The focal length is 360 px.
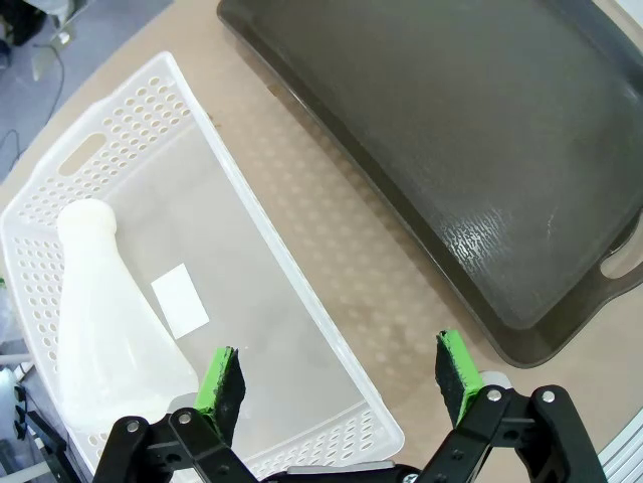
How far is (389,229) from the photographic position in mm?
253

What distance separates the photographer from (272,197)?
26.6 cm

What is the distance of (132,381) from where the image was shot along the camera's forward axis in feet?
0.607

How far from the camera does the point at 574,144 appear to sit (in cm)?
23.2

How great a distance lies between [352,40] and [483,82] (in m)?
0.113

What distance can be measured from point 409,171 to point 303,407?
0.608 feet

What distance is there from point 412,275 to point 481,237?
5.6 cm

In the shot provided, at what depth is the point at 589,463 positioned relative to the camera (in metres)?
0.058

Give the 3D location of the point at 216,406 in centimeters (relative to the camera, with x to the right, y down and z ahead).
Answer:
(-3.2, 4.9, 10.3)

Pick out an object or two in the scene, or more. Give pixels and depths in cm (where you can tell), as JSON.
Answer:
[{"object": "milky-white conical flask", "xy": [105, 327], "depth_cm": 19.9}, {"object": "white lattice basket", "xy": [256, 231]}]

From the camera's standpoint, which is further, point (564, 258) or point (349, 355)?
point (564, 258)

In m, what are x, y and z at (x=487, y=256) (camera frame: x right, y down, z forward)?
(0.116, 0.007, 0.236)

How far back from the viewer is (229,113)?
280 mm

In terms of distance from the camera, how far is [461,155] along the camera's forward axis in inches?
9.68

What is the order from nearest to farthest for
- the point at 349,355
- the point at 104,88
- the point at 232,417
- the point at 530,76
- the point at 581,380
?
the point at 232,417, the point at 349,355, the point at 581,380, the point at 530,76, the point at 104,88

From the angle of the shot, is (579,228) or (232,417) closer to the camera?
(232,417)

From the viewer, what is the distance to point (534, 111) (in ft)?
0.785

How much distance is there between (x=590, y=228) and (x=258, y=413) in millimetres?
289
